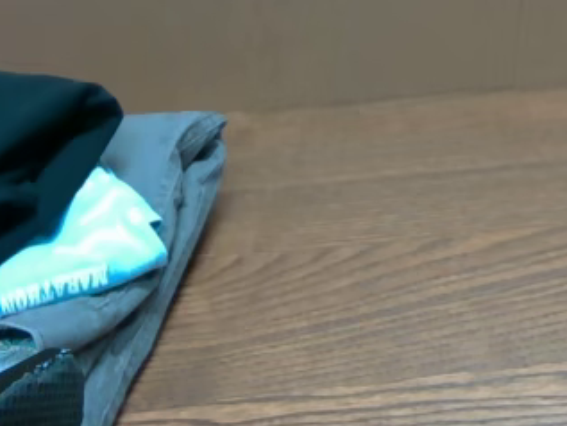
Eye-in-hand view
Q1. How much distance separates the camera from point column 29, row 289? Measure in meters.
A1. About 0.293 meters from the camera.

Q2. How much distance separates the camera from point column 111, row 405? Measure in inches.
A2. I'd say 11.7 inches.

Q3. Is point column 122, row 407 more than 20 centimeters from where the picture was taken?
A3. yes

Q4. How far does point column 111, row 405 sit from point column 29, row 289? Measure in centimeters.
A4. About 6.8 centimeters apart.

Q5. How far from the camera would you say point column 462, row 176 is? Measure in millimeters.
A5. Somewhere near 461 millimeters.

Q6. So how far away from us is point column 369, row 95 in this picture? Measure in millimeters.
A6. Maybe 608 millimeters.

